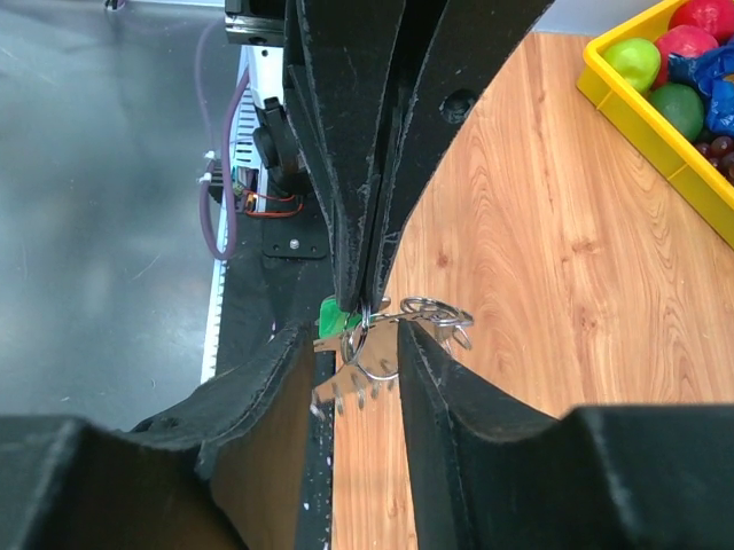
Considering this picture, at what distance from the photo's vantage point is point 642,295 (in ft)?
1.822

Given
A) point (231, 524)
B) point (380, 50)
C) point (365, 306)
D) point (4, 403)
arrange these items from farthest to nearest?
point (4, 403)
point (365, 306)
point (380, 50)
point (231, 524)

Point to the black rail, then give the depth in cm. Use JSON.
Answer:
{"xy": [267, 275], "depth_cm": 52.1}

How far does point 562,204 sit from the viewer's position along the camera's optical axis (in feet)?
1.924

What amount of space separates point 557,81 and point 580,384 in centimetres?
39.4

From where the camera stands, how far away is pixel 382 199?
0.436 ft

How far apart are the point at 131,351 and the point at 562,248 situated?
478 mm

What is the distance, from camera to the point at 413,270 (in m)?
0.541

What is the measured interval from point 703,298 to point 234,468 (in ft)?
2.093

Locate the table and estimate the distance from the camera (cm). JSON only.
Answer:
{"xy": [565, 287], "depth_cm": 55.1}

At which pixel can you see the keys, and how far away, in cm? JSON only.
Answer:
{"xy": [334, 319], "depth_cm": 16.9}

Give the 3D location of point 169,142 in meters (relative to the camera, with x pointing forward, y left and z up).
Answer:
(0.567, 0.231, 0.154)

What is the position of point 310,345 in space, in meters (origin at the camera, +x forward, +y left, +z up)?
(0.142, 0.016, -0.020)

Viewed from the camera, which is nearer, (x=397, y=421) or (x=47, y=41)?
(x=397, y=421)

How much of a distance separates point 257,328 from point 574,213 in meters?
0.387

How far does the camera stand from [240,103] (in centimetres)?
59.1

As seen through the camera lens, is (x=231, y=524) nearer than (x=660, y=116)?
Yes

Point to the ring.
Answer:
(373, 376)

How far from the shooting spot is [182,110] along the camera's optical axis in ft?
1.913

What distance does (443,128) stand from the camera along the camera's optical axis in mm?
118

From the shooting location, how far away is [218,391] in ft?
0.297
